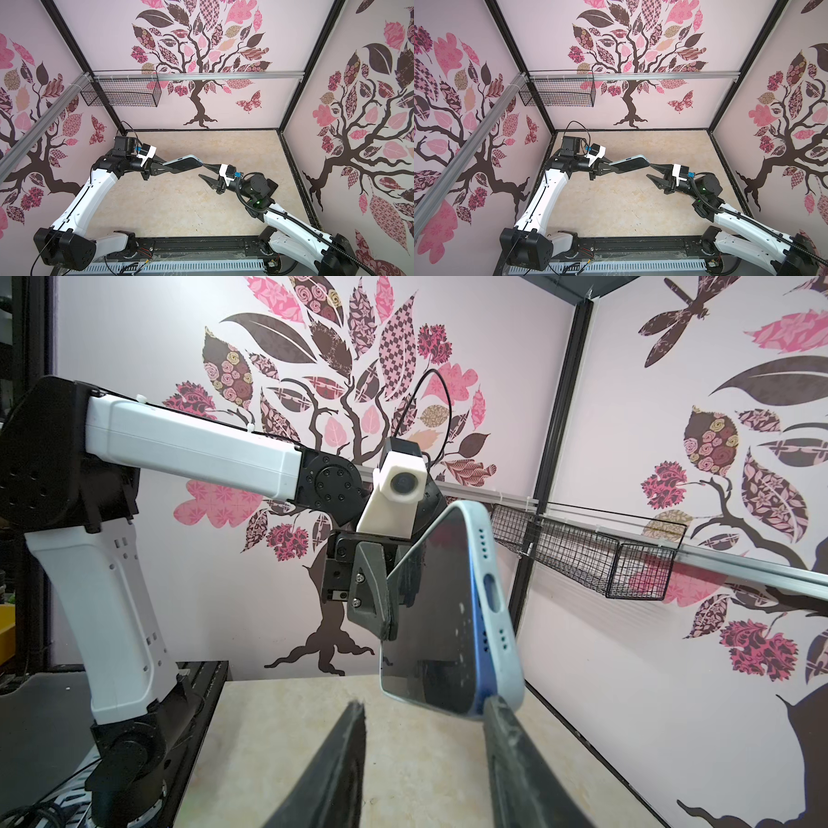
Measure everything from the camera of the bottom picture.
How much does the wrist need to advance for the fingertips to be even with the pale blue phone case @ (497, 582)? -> 0.024 m
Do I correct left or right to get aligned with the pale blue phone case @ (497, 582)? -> right
